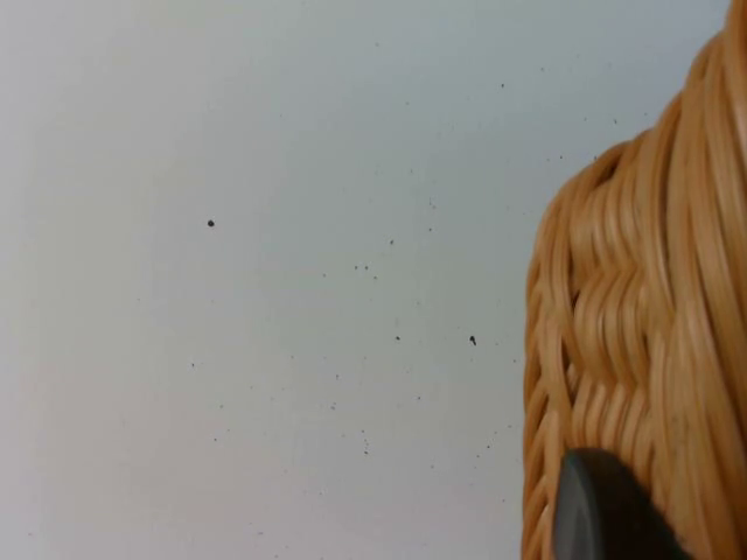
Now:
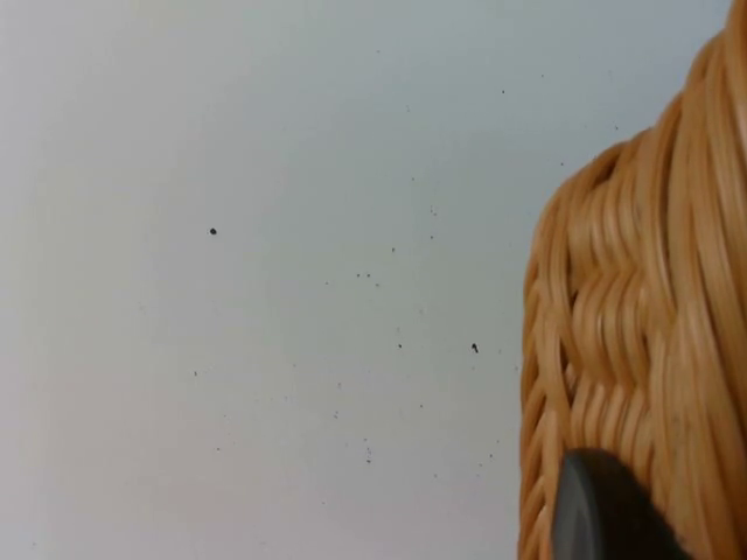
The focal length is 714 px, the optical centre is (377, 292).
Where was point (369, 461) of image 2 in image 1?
[367, 455]
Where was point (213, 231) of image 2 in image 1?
[210, 223]
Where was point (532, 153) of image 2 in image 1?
[531, 146]
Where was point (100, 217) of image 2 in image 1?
[97, 210]
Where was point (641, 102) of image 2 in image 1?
[640, 95]
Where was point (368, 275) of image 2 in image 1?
[366, 269]
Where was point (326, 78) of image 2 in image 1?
[324, 71]
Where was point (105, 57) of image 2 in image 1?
[102, 50]
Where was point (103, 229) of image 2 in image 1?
[100, 222]
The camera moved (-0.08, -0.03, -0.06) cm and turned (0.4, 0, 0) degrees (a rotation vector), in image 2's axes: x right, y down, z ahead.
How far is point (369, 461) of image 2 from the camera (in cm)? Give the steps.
Match in image 1: (367, 455)
Lens distortion: small
With the camera's turn undone = (367, 455) rotated by (-0.4, 0, 0) degrees = (367, 460)
Parallax in x = 367 - 369 = -2 px, too small to triangulate
Depth: about 27.2 cm
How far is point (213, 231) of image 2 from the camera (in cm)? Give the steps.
Match in image 1: (210, 223)
Lens distortion: small
With the camera's turn undone = (210, 223) rotated by (-0.4, 0, 0) degrees = (210, 228)
Parallax in x = 210 - 213 = -3 px, too small to triangulate
Depth: about 26.5 cm
